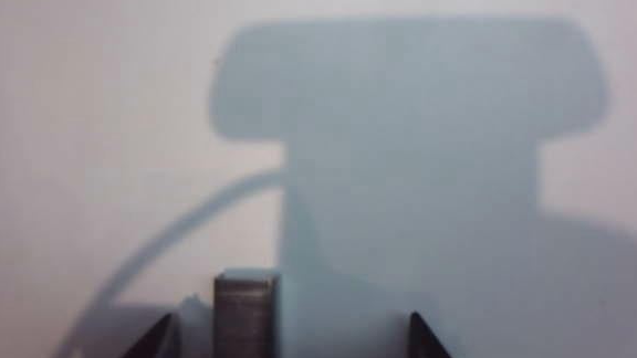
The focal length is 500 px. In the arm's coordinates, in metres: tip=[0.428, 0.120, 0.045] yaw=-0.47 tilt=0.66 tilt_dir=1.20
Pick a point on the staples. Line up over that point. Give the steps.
Staples: pixel (244, 338)
Where the gripper would land: (297, 318)
Offset right in the picture ≈ -0.009 m
Offset up in the picture ≈ -0.002 m
Picture right, in the arm's axes = (cos(yaw), sin(yaw)) = (cos(-0.47), sin(-0.47)) = (0.892, -0.453)
Picture up, in the arm's axes = (-sin(yaw), cos(yaw)) = (0.453, 0.892)
Move = offset right * picture right + offset up * picture up = -0.009 * (0.892, -0.453) + (-0.002) * (0.453, 0.892) = (-0.009, 0.002) m
Target = tip + move = (0.428, 0.120) + (-0.009, 0.002) = (0.419, 0.122) m
Distance to move = sqrt((-0.009)^2 + 0.002^2) = 0.009 m
Lined up before moving (within 0.02 m)? 0.009 < 0.02, so yes
